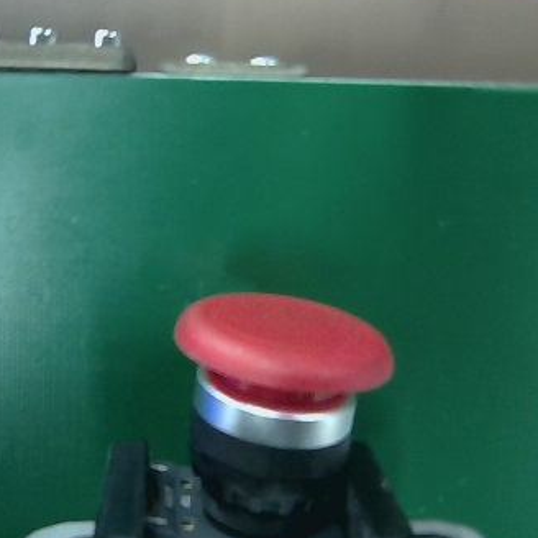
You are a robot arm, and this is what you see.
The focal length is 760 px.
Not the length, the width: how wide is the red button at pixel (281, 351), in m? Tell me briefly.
About 0.039 m across.
